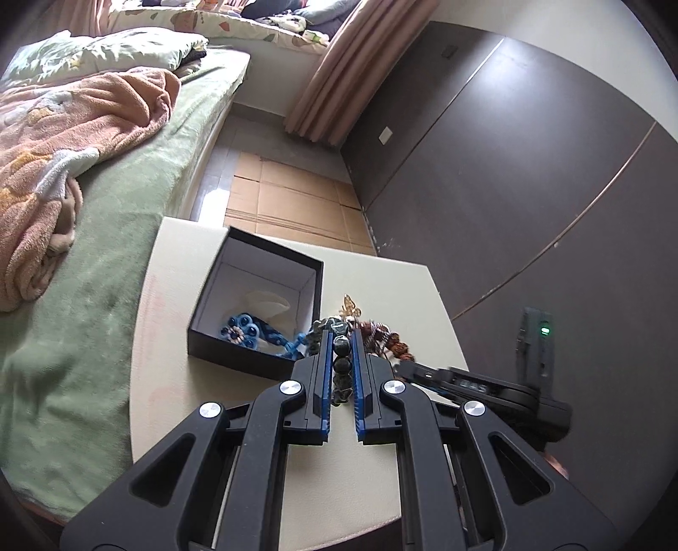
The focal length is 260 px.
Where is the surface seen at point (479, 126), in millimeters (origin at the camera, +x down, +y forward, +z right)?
(-550, 770, 531)

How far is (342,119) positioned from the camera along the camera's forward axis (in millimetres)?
1496

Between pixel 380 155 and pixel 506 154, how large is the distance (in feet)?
2.51

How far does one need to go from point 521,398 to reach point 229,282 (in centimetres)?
29.2

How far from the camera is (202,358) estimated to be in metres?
0.20

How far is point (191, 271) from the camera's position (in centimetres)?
24.8

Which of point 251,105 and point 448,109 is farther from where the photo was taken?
point 251,105

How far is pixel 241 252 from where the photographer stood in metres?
0.26

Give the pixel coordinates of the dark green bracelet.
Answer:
[342, 358]

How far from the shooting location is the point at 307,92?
1263 millimetres

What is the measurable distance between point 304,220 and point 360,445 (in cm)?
99.4

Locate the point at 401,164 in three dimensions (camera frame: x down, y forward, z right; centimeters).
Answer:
(-51.7, 115.5, 30.1)

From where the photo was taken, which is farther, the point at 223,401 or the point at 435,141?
the point at 435,141

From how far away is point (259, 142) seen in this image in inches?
52.67

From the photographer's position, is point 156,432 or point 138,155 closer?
point 156,432

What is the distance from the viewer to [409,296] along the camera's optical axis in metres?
0.40

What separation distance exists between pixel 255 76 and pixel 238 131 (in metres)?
0.39

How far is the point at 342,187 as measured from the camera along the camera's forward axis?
1457mm
